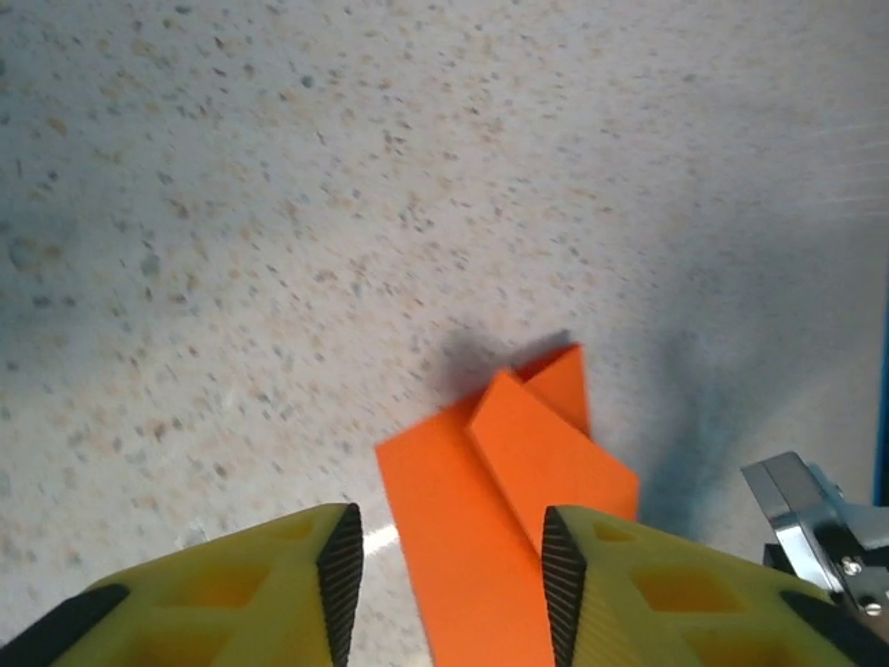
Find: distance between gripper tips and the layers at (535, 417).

10.6 cm

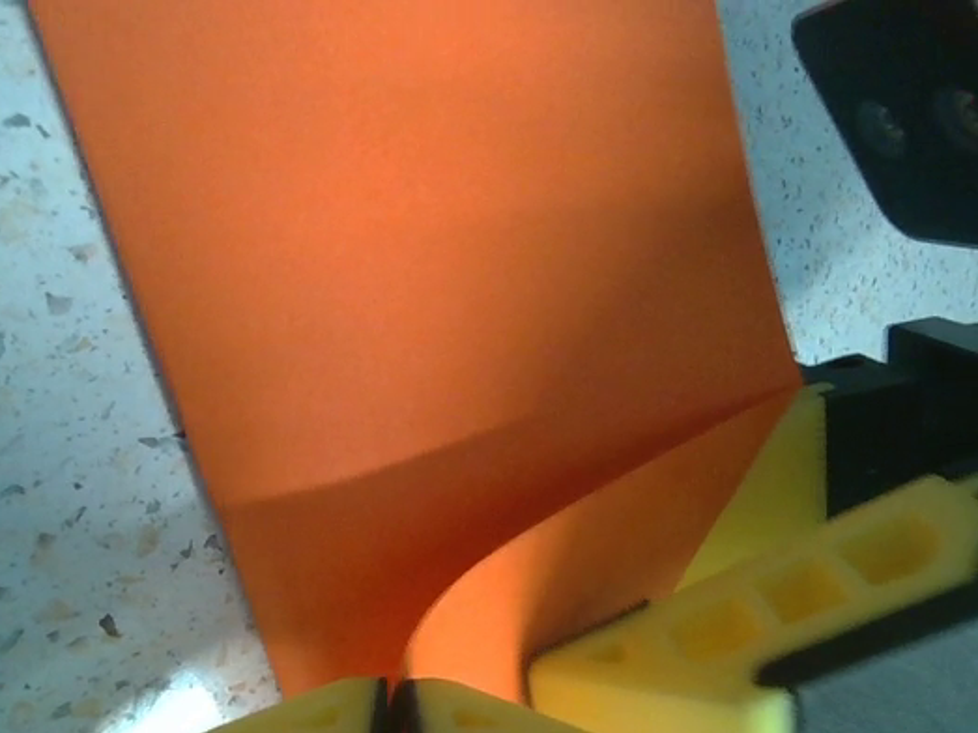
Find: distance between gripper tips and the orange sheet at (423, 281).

6.8 cm

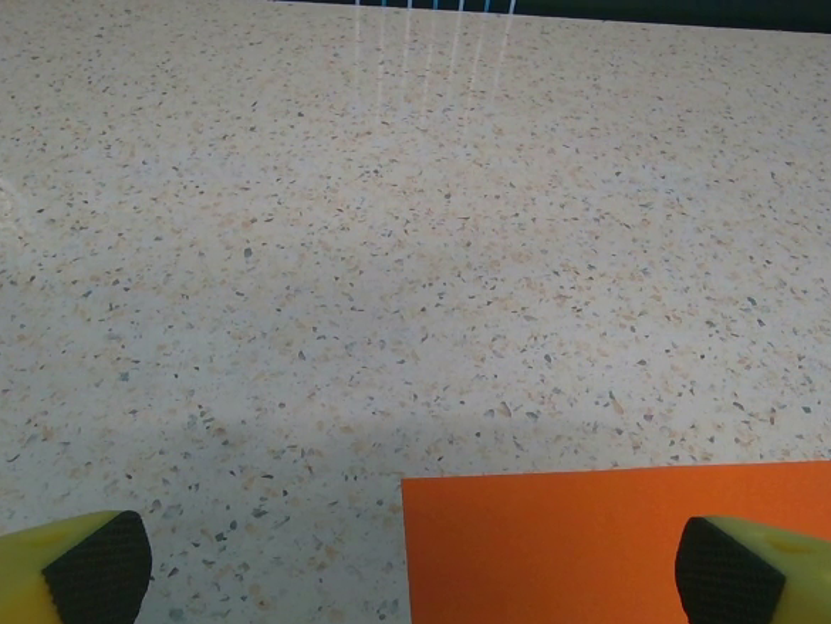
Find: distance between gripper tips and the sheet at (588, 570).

9.0 cm

